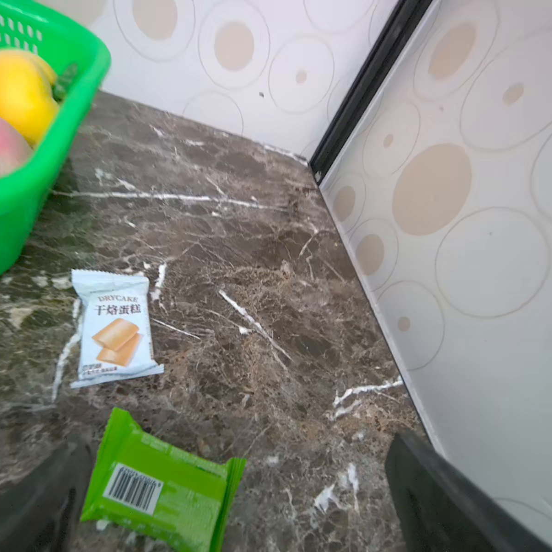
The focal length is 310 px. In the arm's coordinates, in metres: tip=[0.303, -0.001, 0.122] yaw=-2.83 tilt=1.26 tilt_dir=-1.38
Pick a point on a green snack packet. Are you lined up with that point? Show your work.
Green snack packet: at (160, 492)
Spot straight below the gripper: (177, 508)
Error right in the picture ≈ -0.010 m
Error up in the picture ≈ 0.006 m
Picture right, in the arm's axes = (cos(yaw), sin(yaw)) = (cos(-2.83), sin(-2.83)) = (-0.952, -0.307)
Picture up, in the arm's axes = (-sin(yaw), cos(yaw)) = (0.307, -0.952)
Move = error right × picture right + error up × picture up = -0.010 × (-0.952, -0.307) + 0.006 × (0.307, -0.952) = (0.011, -0.003) m
New position = tip + move = (0.303, -0.001) + (0.011, -0.003) = (0.314, -0.004) m
Length of the move = √(0.011² + (-0.003)²) = 0.011 m
Lined up (within 0.02 m)? 0.011 < 0.02, so yes
